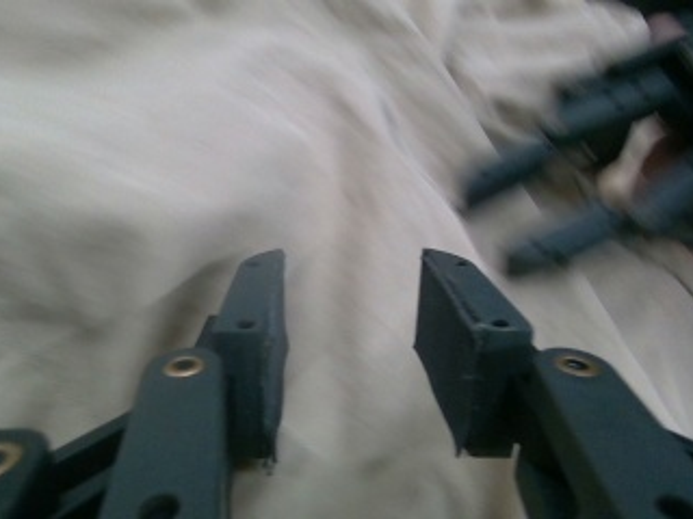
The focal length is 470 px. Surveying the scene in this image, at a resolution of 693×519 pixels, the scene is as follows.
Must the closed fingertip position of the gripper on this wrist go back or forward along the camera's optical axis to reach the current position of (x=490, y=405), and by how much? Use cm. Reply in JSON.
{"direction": "back", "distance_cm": 3.6}

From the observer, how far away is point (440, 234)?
21.9cm

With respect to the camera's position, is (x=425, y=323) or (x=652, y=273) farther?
(x=652, y=273)

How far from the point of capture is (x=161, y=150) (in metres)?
0.173

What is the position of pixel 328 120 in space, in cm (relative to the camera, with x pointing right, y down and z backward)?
(-0.9, -6.9, -23.1)

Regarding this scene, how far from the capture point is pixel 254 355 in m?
0.073

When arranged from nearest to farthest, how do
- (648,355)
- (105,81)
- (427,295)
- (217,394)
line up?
1. (217,394)
2. (427,295)
3. (105,81)
4. (648,355)

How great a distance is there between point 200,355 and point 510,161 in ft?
0.571

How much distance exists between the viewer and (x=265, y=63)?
232 mm

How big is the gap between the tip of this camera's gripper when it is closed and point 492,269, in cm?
13.6

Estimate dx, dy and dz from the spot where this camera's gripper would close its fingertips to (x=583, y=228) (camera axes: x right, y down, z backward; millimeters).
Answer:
(87, -19, -67)

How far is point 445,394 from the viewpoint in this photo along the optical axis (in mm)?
89

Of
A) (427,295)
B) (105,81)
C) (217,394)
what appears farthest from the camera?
(105,81)

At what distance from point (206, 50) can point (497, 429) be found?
209 mm

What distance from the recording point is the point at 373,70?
0.275 metres

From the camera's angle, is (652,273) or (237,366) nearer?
(237,366)

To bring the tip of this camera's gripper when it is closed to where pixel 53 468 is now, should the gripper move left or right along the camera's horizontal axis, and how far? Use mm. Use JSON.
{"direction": "left", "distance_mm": 37}

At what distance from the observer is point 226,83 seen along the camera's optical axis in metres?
0.211

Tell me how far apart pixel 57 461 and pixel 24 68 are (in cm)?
16.9

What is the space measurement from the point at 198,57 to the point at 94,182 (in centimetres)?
9.5

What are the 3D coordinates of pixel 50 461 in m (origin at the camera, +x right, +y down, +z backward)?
(-0.037, 0.025, -0.055)

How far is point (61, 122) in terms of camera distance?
160 mm

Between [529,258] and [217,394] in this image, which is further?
[529,258]

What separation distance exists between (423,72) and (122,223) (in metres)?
0.213

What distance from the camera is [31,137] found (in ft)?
0.488

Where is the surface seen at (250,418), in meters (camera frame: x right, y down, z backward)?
(-0.015, 0.025, -0.074)

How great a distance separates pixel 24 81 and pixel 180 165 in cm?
6.5
